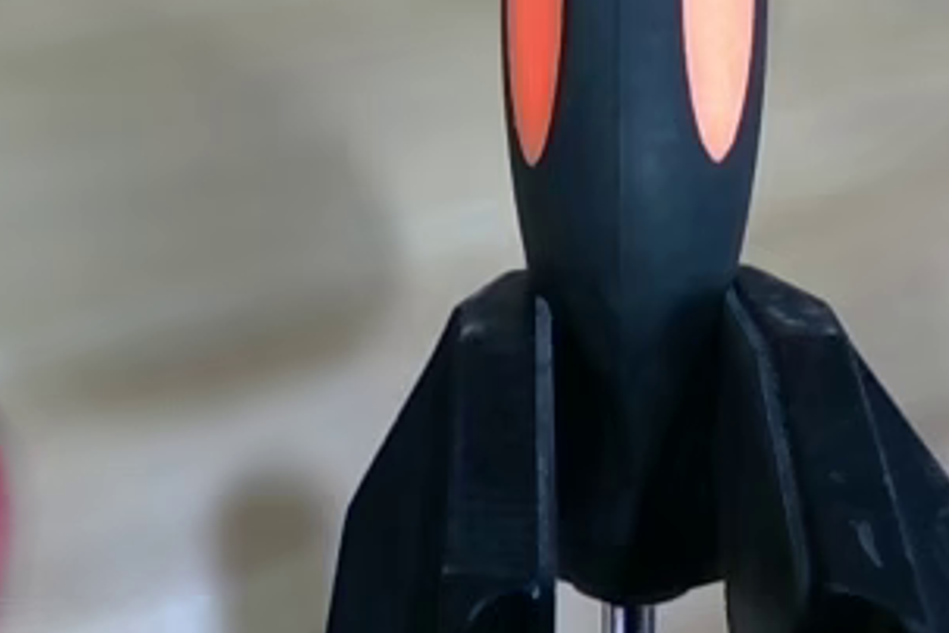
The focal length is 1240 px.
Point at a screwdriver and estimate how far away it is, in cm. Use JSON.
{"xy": [631, 89], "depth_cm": 11.0}
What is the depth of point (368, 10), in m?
0.321
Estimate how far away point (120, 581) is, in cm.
23.8
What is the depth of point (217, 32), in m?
0.305
